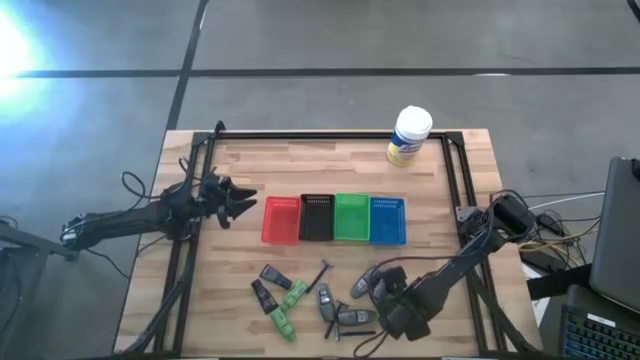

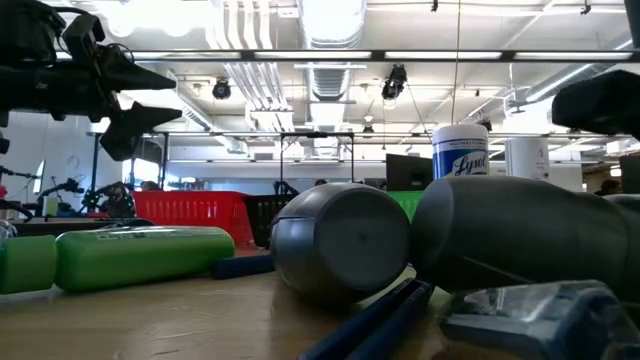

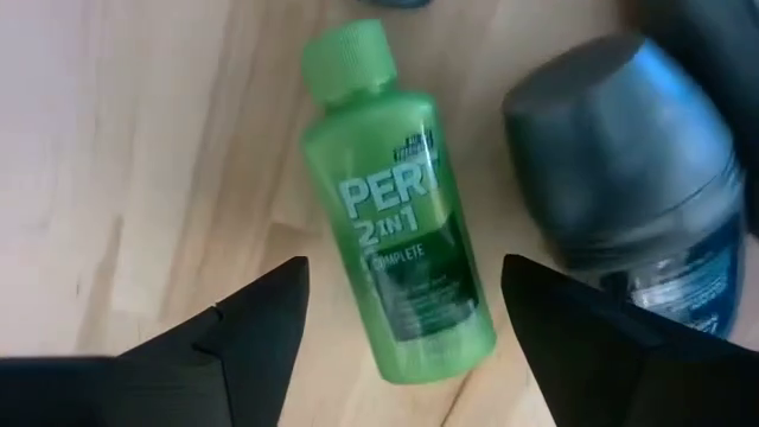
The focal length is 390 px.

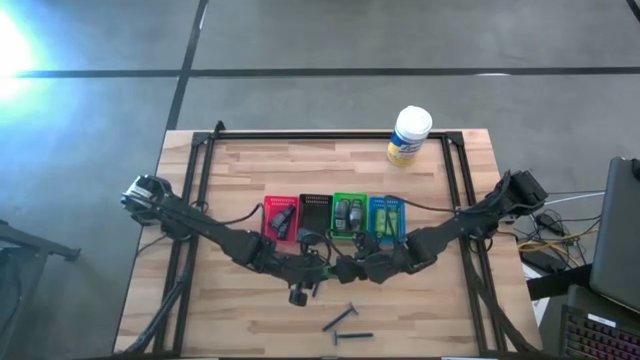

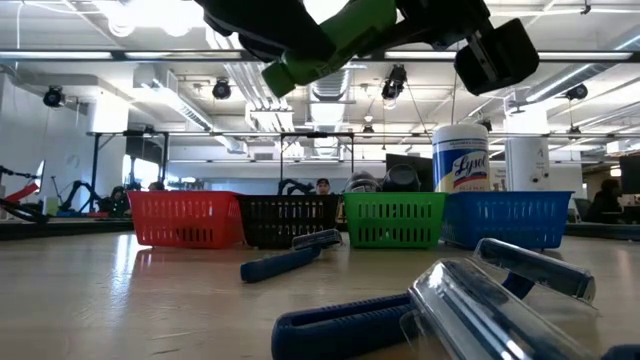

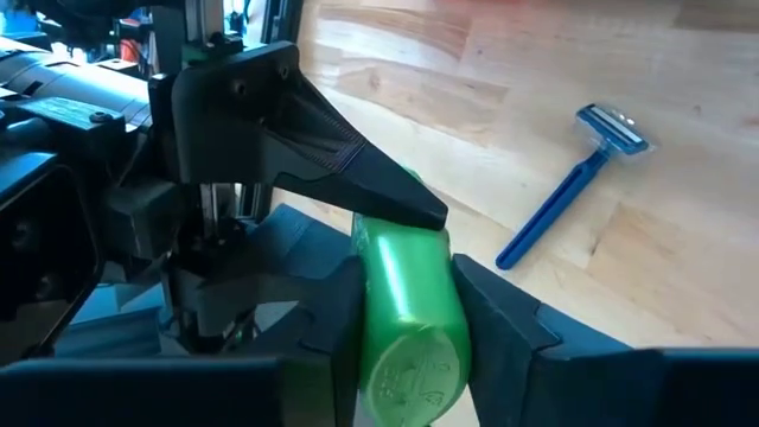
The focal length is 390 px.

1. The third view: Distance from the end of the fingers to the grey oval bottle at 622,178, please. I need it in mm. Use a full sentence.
The distance separating the grey oval bottle at 622,178 from the fingertips is 56 millimetres.
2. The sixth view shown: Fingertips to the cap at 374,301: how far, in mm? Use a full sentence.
The straight-line distance between the gripper tips and the cap at 374,301 is 23 millimetres.
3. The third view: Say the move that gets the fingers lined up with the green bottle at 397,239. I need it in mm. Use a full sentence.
To face the green bottle at 397,239 head-on, the hand should translate 6 millimetres to the left and 18 millimetres up.
